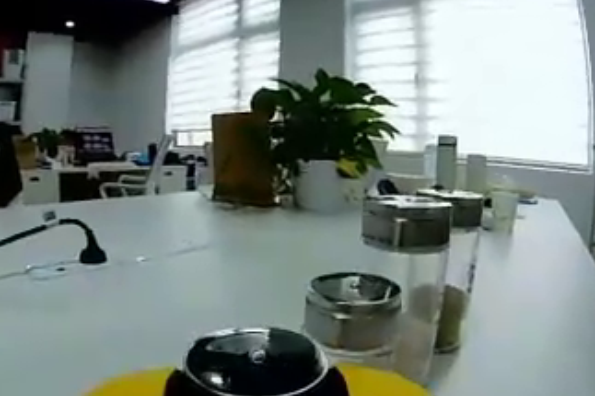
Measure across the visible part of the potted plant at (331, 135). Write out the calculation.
Physical size ≈ 29.5 cm
Opposite edges: (273, 158), (381, 117)
Size in pixels = √((381 − 273)² + (158 − 117)²) = 116 px
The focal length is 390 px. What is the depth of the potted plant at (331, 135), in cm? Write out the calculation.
Depth = focal length × physical size / size in pixels = 390 × 29.5 / 116 = 99.2 cm
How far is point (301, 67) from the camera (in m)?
2.91
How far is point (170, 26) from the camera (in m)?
4.20
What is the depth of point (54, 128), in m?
4.49
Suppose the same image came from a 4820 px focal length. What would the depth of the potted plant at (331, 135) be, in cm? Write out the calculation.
Depth = focal length × physical size / size in pixels = 4820 × 29.5 / 116 = 1225.8 cm
